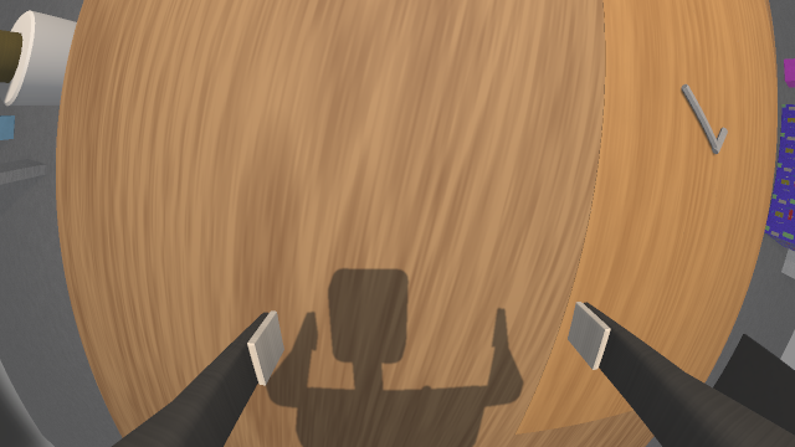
1. Is the target, the hex key at (703, 122), left or right of where the fingers are?
Right.
2. Along the approach axis, how far is the hex key at (703, 122) ahead of the jaws?
6.8 centimetres.
3. In the camera on the hand, the hex key at (703, 122) is how much up or down from the gripper center line?
9.0 centimetres up.
4. In your own frame, how far and which ways do you need to move to touch the point at (67, 185)?
26.4 centimetres left; 4.8 centimetres up; 6.8 centimetres forward.
5. What's the remaining forward stroke to the point at (717, 227)?
7.5 centimetres.
